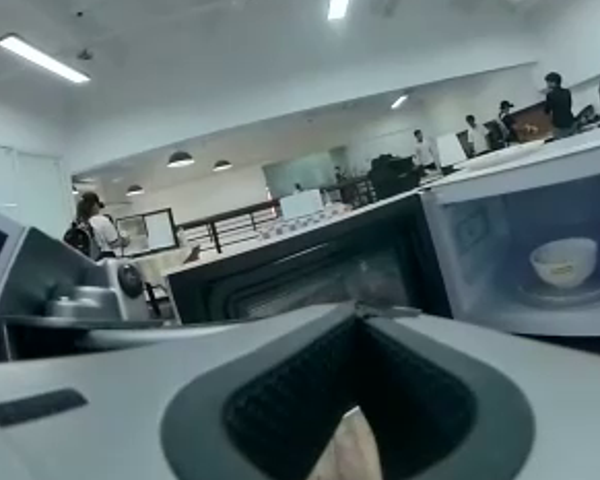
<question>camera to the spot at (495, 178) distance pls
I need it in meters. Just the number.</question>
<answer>0.329</answer>
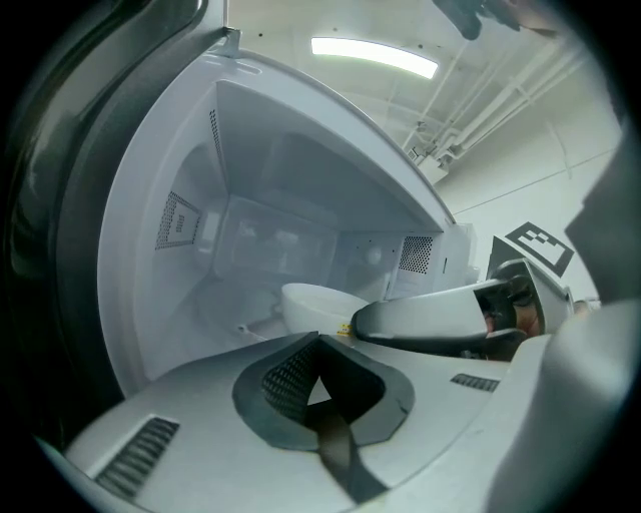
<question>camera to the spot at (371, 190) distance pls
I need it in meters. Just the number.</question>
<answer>0.145</answer>
